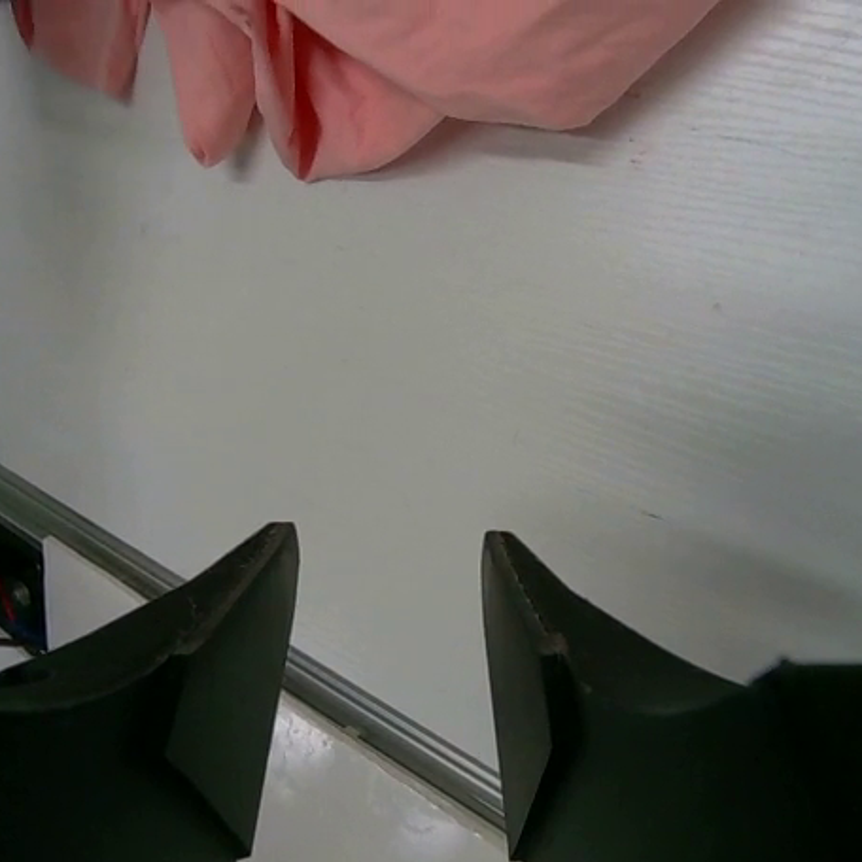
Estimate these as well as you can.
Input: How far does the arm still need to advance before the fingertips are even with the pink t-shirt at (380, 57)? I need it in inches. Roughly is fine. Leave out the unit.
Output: 8
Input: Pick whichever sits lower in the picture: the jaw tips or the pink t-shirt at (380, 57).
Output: the jaw tips
